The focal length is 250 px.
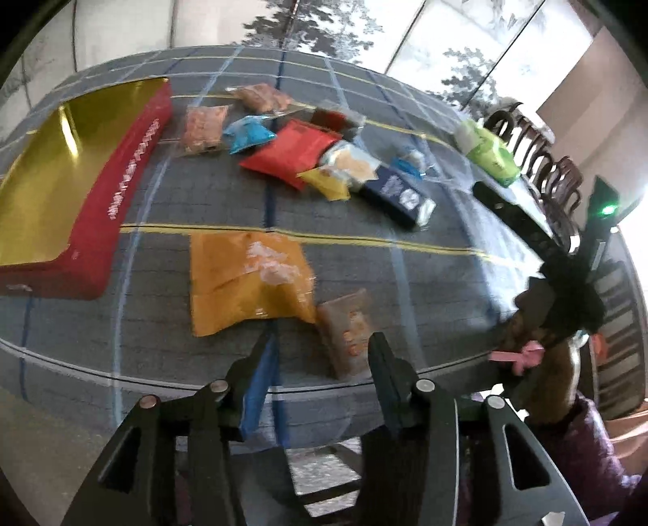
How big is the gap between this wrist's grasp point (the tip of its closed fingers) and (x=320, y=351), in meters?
0.026

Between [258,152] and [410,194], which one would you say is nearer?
[258,152]

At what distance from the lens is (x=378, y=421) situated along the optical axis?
0.466 ft

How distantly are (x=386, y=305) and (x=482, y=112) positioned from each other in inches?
59.82

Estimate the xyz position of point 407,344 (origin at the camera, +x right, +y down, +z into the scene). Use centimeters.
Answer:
(6.3, 5.2, 17.3)

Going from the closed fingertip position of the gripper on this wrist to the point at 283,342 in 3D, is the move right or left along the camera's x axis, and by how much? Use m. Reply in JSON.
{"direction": "left", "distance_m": 0.024}

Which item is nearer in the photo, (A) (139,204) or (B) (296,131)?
(A) (139,204)

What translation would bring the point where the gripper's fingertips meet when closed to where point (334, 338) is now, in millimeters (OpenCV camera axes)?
(7, 2, 10)

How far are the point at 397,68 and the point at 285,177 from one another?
117.1 centimetres

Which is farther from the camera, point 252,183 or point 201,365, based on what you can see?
point 252,183

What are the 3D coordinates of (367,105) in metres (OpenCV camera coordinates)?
(0.074, -0.282, 0.341)

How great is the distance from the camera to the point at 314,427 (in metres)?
0.130

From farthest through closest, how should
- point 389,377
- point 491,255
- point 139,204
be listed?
point 491,255 > point 139,204 > point 389,377

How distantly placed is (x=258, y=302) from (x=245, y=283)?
0.014m

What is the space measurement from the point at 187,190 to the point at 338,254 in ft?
0.442

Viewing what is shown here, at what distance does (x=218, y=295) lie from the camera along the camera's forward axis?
0.129 meters

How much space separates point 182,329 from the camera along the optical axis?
132 mm

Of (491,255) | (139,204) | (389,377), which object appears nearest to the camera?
(389,377)

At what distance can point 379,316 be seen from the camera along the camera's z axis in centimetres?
17.7

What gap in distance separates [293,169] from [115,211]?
0.480 ft

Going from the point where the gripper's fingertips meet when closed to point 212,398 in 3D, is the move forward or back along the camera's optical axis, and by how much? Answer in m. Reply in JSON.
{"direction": "back", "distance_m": 0.061}

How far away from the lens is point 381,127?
314 millimetres

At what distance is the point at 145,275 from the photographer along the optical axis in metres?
0.137

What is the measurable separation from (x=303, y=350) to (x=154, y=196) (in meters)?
0.167

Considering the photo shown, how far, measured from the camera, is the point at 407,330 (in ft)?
0.588

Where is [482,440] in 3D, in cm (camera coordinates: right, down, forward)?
(5.1, 5.3, 5.5)

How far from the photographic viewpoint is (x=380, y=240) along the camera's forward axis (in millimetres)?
208
